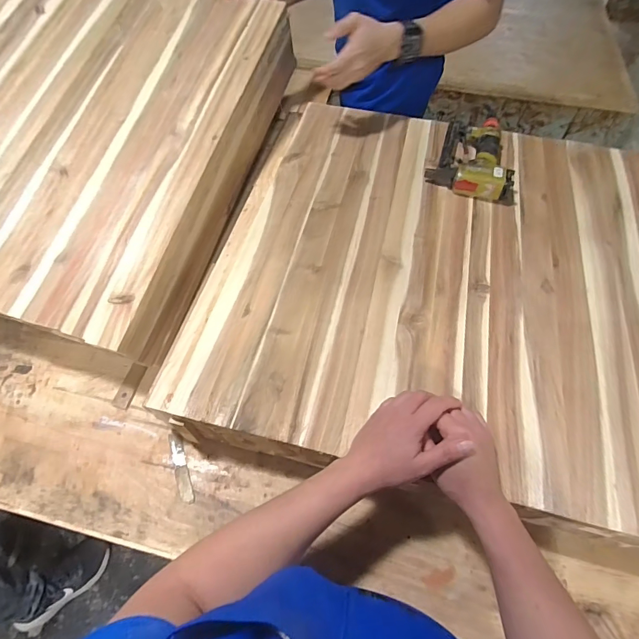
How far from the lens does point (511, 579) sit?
370mm

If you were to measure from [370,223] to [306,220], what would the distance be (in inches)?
4.20

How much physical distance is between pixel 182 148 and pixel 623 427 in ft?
2.431

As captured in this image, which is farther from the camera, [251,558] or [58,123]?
[58,123]

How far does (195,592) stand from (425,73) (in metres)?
1.116

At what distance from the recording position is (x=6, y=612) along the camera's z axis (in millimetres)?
970

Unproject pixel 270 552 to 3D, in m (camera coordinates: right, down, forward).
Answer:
(-0.046, 0.220, 0.369)

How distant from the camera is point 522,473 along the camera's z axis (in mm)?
457

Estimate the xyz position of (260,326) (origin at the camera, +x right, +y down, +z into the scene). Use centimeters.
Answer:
(-8.4, 1.0, 55.5)

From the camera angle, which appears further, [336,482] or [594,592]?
[594,592]

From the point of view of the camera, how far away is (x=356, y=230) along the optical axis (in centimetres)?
65.1

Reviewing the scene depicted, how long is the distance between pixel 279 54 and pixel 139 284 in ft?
1.752

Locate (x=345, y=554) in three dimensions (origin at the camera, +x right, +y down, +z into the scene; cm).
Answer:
(3.5, 30.8, 51.4)

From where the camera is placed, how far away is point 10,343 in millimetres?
682

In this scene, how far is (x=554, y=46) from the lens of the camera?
59.72 inches

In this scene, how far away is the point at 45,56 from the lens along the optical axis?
0.733 meters

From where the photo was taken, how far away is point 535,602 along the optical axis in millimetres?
353

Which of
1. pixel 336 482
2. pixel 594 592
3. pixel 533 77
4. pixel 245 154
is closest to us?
pixel 336 482

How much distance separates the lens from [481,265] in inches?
24.08

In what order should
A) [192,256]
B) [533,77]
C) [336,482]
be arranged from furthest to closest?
1. [533,77]
2. [192,256]
3. [336,482]

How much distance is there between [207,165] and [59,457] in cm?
49.7

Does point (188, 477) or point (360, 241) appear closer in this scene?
point (188, 477)

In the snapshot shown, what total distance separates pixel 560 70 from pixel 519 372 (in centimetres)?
147.5
